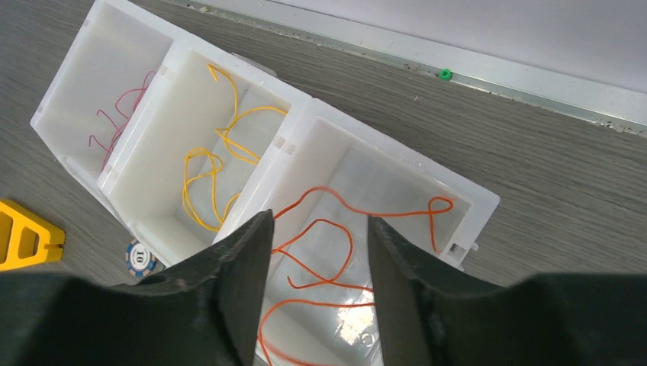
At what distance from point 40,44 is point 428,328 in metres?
0.598

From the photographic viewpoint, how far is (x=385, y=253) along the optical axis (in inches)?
4.01

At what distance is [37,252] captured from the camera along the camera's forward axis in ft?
1.201

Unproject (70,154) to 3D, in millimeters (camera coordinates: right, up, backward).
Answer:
(-256, 30, -328)

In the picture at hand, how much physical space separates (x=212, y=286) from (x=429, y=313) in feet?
0.148

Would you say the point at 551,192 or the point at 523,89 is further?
the point at 523,89

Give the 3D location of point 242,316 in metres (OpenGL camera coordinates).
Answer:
(-0.024, -0.038, -0.095)

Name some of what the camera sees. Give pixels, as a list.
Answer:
- orange cable (347, 232)

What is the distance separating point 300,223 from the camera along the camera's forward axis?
0.271 m

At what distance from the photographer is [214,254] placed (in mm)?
95

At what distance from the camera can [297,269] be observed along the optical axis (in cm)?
27.5

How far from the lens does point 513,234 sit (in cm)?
22.9

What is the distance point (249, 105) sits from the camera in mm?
310

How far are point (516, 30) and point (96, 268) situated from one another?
18.05 inches

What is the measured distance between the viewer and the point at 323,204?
27.4 cm

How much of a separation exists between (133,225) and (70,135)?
126 millimetres

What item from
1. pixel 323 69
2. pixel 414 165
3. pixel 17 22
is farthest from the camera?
pixel 17 22

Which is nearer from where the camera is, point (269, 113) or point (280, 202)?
point (280, 202)
